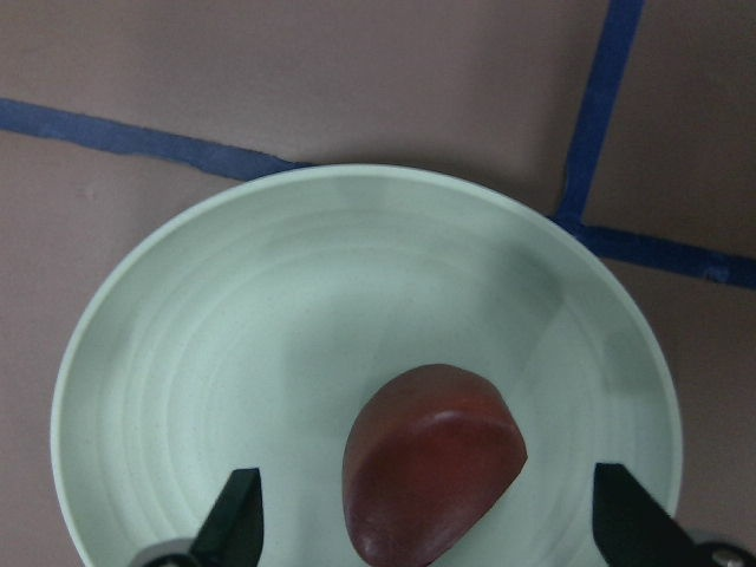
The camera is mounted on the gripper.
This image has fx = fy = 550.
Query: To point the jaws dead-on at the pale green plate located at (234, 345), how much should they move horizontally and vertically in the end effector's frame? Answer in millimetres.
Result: Just 62 mm left and 34 mm up.
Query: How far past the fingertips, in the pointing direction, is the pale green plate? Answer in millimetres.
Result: The pale green plate is 28 mm ahead.
